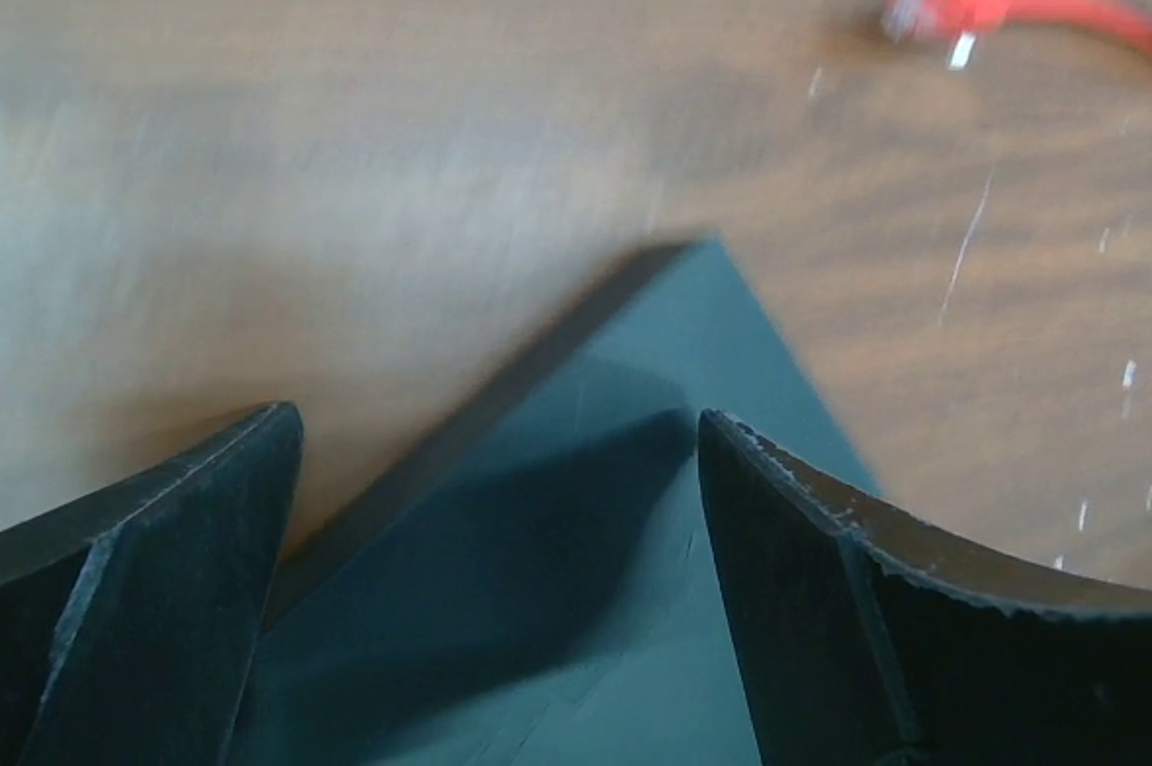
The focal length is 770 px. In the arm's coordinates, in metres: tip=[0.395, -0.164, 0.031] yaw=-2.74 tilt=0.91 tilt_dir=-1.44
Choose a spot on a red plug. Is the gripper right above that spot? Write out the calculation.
Red plug: at (959, 10)
Spot straight below the gripper: (492, 427)
Error right in the image ≈ 0.118 m
Error up in the image ≈ 0.098 m
Image right, in the arm's axes = (cos(yaw), sin(yaw)) = (cos(-2.74), sin(-2.74)) = (-0.920, -0.391)
Image up, in the arm's axes = (-sin(yaw), cos(yaw)) = (0.391, -0.920)
Move = error right × image right + error up × image up = 0.118 × (-0.920, -0.391) + 0.098 × (0.391, -0.920) = (-0.070, -0.136) m
Goal = tip + move = (0.395, -0.164) + (-0.070, -0.136) = (0.325, -0.300) m
Distance to move = √((-0.070)² + (-0.136)²) = 0.153 m
Lined up (within 0.02 m)? 0.153 ≥ 0.02, so no
